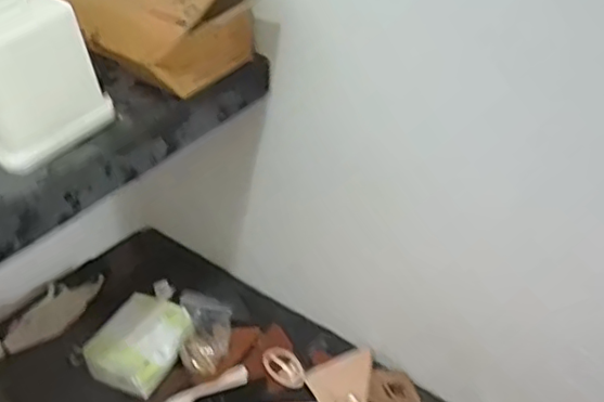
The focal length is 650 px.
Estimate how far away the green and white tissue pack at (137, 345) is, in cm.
85.3
